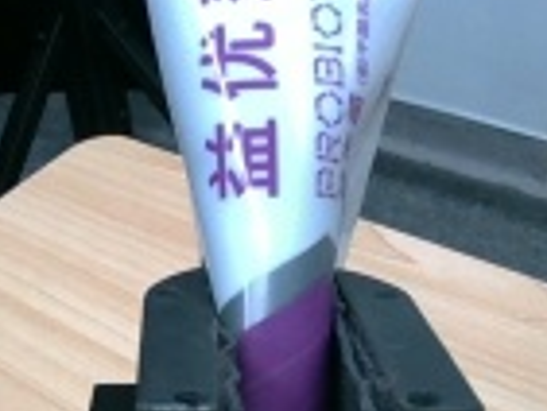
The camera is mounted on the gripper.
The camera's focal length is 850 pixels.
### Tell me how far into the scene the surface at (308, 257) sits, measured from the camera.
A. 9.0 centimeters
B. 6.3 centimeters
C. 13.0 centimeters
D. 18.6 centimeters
A.

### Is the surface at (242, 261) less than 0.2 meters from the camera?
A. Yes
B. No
A.

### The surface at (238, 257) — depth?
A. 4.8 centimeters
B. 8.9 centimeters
B.

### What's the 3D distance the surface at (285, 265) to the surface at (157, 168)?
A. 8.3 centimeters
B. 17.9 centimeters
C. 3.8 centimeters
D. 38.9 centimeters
D.

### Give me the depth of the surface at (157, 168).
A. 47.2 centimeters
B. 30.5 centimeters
A.

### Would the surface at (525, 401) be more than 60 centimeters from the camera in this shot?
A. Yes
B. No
B.

